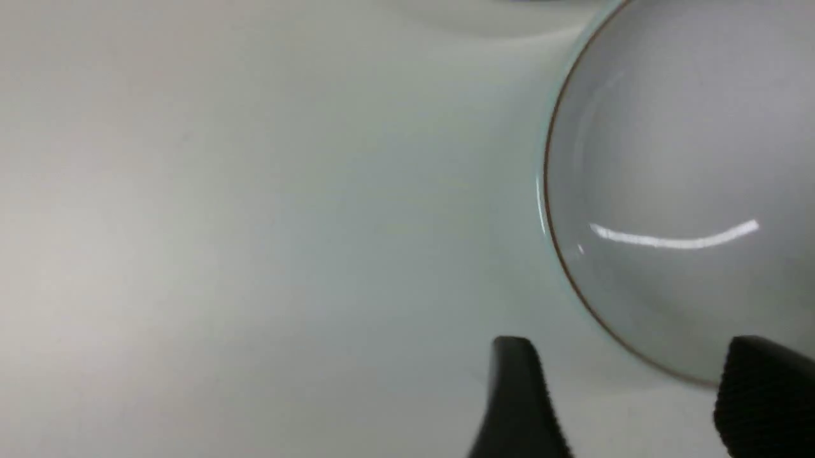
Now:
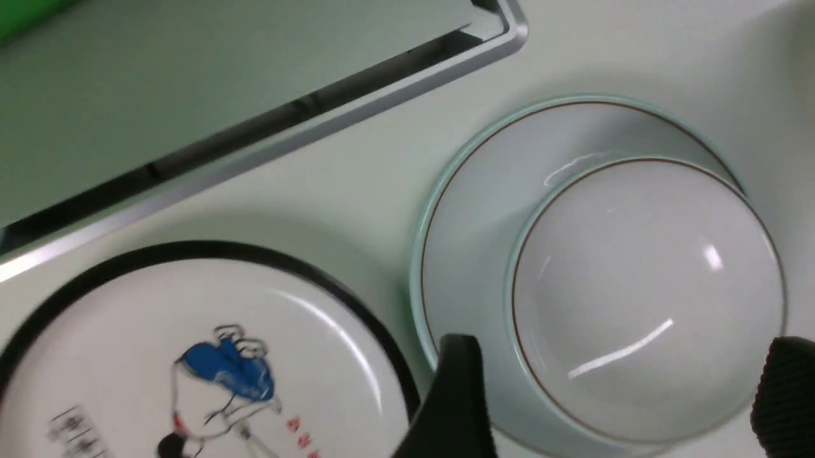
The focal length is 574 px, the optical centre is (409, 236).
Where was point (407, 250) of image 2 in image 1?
out of view
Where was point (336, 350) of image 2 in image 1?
out of view
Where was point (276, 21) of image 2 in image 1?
out of view
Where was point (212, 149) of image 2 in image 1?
out of view
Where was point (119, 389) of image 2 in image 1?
out of view
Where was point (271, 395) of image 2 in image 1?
out of view
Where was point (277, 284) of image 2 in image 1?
out of view
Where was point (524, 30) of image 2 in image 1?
out of view
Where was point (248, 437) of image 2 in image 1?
out of view
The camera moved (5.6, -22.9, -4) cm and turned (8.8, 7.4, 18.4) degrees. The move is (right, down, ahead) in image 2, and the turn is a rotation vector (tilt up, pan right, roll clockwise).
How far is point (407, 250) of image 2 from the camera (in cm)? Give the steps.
Match in image 1: out of view, so can't triangulate
Estimated depth ≈ 28.1 cm
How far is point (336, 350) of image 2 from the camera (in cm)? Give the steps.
Match in image 1: out of view, so can't triangulate
Estimated depth ≈ 26.3 cm
